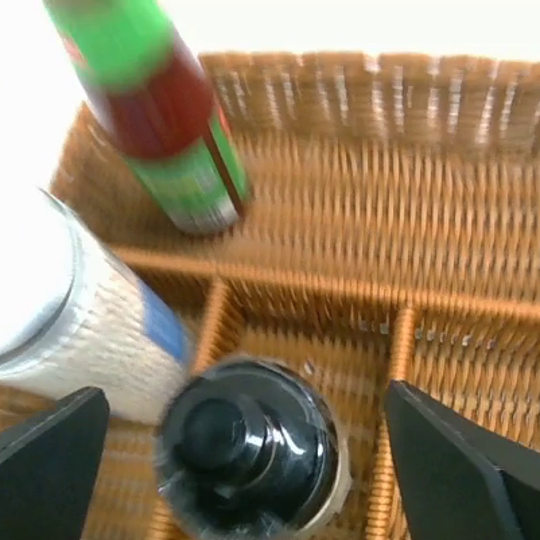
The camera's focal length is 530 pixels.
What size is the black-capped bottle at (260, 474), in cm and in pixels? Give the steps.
Actual size ≈ 5.9 cm
Opposite edges: (196, 375), (300, 535)
Apparent size = √((300 - 196)² + (535 - 375)²) = 191 px
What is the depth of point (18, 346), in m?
0.15
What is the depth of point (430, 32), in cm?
33.9
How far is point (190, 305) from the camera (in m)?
0.28
